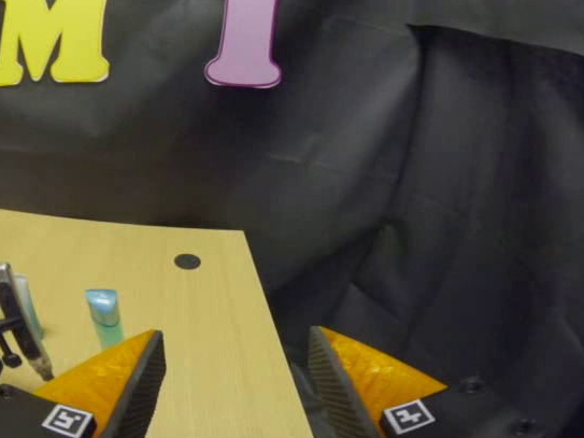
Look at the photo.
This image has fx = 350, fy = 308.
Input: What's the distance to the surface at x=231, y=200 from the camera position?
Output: 806 millimetres, roughly.
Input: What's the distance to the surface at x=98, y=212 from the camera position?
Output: 730 millimetres, roughly.
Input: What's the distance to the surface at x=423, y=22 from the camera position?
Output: 698 millimetres, roughly.
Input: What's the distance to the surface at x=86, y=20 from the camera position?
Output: 524 millimetres, roughly.
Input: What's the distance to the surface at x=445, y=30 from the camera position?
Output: 682 millimetres, roughly.
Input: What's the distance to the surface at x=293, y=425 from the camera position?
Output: 374 millimetres, roughly.
